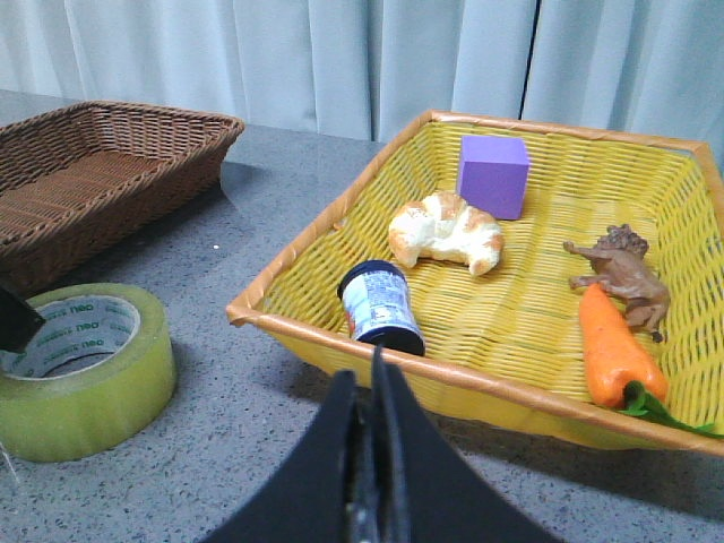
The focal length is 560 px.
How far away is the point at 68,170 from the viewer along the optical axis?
648mm

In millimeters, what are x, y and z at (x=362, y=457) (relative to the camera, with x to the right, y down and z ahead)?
(1, 33, 94)

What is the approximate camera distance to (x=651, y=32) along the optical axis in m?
0.628

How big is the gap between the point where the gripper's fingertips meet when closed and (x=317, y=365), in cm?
24.2

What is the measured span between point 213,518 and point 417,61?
1.954 feet

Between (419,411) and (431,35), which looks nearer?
(419,411)

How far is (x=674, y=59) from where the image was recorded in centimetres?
61.9

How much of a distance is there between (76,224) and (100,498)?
218 mm

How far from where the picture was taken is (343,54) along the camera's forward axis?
2.402 ft

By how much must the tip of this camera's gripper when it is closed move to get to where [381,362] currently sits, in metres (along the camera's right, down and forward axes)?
(0.002, -0.008, 0.013)

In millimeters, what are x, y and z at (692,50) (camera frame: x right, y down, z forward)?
(364, -226, 611)

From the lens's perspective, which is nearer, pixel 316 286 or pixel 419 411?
pixel 419 411

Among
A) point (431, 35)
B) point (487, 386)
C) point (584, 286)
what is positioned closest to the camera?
point (487, 386)

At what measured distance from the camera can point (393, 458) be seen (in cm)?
8.0

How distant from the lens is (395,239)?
0.463 meters

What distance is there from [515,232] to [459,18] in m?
0.309

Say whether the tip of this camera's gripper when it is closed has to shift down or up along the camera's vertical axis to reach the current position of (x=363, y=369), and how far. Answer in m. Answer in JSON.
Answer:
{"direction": "down", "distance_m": 0.031}

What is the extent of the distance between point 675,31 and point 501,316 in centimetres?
41.4

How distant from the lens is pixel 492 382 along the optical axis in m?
0.281

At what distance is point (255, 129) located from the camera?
31.92 inches

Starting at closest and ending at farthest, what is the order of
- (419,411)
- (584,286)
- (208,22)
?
1. (419,411)
2. (584,286)
3. (208,22)

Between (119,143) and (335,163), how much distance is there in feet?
0.881

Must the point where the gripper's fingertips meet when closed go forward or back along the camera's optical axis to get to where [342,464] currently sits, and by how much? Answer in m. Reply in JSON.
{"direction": "back", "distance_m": 0.039}

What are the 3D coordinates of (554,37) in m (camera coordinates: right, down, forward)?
(0.225, -0.252, 0.641)

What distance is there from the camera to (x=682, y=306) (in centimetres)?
39.8

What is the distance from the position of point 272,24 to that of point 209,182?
0.881 ft

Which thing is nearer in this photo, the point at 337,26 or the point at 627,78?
the point at 627,78
